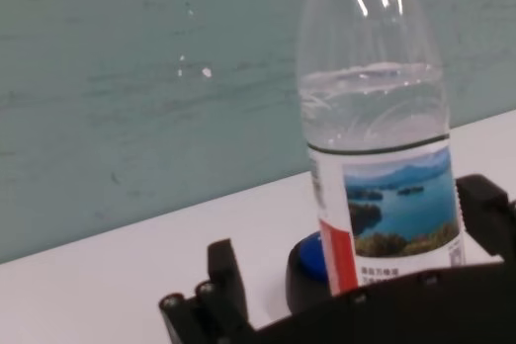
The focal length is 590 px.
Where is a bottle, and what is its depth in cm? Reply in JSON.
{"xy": [374, 97], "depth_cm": 23.9}
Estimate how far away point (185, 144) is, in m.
0.562
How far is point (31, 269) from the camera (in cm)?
49.3
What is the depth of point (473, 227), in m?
0.201
